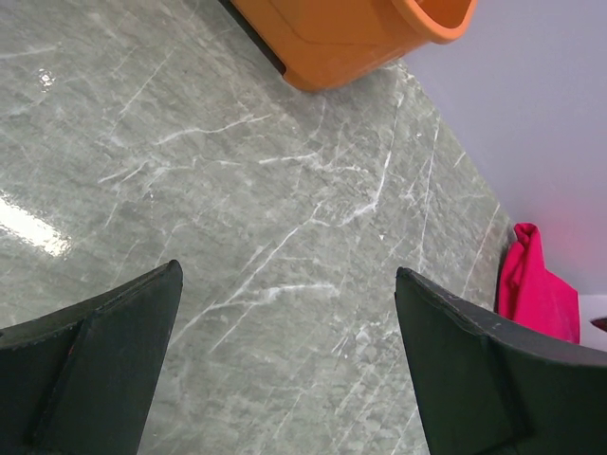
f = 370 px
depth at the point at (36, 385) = 70 mm
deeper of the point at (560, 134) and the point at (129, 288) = the point at (560, 134)
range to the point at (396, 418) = 448 mm
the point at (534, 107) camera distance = 568 mm
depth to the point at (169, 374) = 286 mm
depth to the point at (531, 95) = 555 mm
